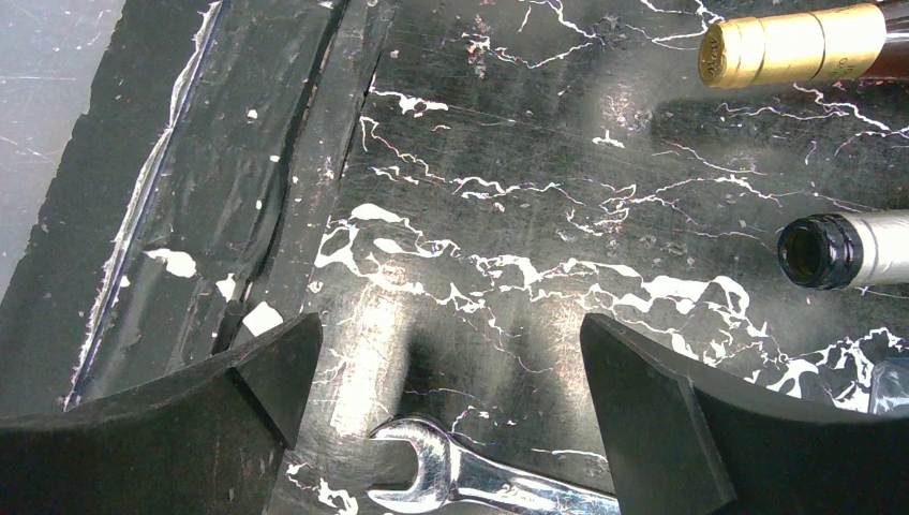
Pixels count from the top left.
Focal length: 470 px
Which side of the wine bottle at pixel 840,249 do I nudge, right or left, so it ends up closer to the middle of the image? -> Right
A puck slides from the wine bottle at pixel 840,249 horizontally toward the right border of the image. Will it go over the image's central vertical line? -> No
